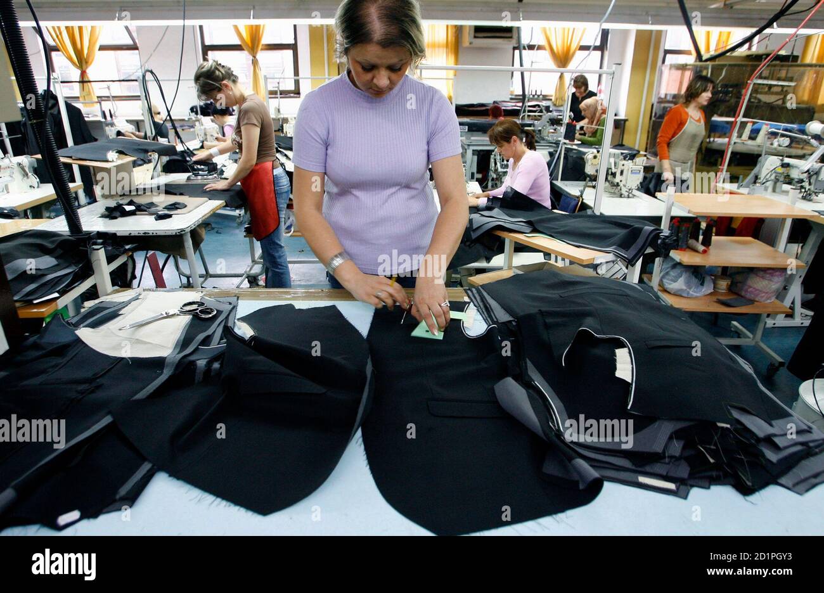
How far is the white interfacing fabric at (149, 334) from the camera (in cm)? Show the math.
Edges: (76, 330), (183, 330)
Physical size parallel to the image plane ≈ 24.3 cm
Apparent size = 183 - 76 = 107 px
Focal length ≈ 490 px
Depth = focal length × physical size / apparent size = 490 × 24.3 / 107 = 111.3 cm
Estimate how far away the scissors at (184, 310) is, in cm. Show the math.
Edges: (123, 326), (216, 314)
Physical size parallel to the image plane ≈ 23.4 cm
Apparent size = √((216 - 123)² + (326 - 314)²) = 94 px
Depth = focal length × physical size / apparent size = 490 × 23.4 / 94 = 122.0 cm
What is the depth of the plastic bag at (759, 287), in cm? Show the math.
Edges: (732, 283), (784, 285)
Physical size parallel to the image plane ≈ 29.4 cm
Apparent size = √((784 - 732)² + (285 - 283)²) = 52 px
Depth = focal length × physical size / apparent size = 490 × 29.4 / 52 = 277.0 cm
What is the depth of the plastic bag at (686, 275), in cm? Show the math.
Edges: (660, 273), (713, 288)
Physical size parallel to the image plane ≈ 31.2 cm
Apparent size = √((713 - 660)² + (288 - 273)²) = 55 px
Depth = focal length × physical size / apparent size = 490 × 31.2 / 55 = 278.0 cm
